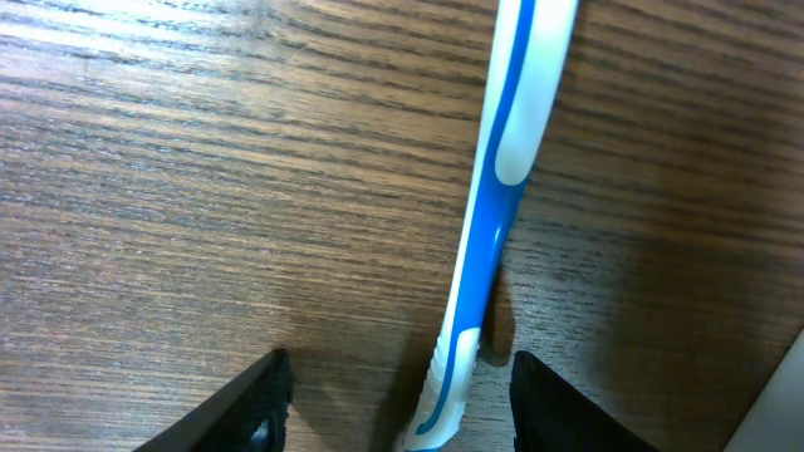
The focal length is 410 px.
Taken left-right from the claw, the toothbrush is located 0.020 m to the right.
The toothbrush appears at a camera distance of 0.060 m.
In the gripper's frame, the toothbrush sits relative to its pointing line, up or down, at 0.073 m up.
